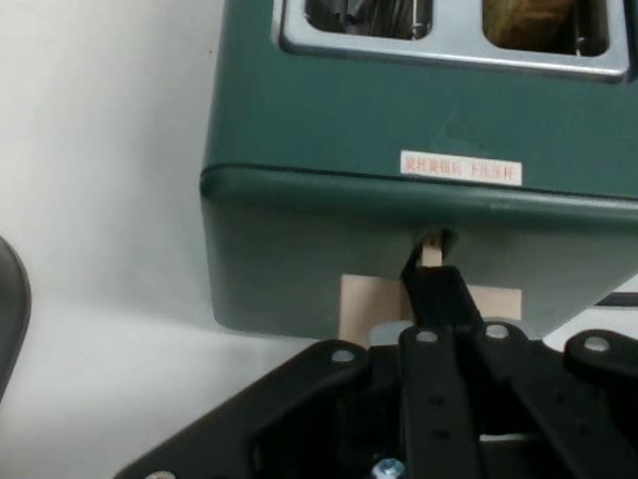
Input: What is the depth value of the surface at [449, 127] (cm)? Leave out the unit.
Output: 20.5
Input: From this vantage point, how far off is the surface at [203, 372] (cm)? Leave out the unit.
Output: 34.9
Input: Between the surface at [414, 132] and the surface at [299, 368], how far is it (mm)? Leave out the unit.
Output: 87
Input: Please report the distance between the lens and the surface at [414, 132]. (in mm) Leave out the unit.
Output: 204
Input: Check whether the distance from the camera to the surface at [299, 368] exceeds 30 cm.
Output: No
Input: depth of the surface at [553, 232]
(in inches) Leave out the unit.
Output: 8.1
